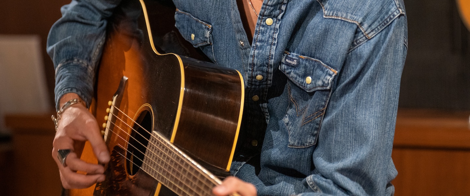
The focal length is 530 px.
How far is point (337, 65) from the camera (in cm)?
73.0
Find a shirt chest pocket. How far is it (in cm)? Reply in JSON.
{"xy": [305, 98], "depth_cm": 78.0}
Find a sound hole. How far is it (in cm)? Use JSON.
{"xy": [138, 142], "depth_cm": 77.8}
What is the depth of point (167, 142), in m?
0.702
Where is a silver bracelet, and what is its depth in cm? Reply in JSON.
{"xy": [63, 109], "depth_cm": 90.3}
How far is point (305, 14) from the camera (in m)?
0.767
